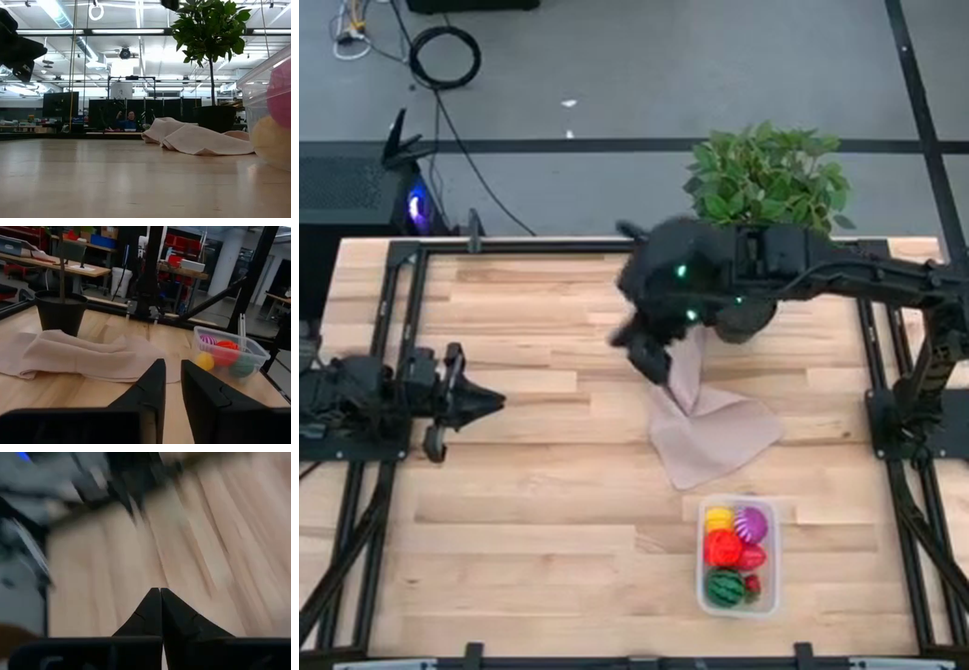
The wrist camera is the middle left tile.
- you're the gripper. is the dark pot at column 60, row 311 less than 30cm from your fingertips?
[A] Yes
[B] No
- B
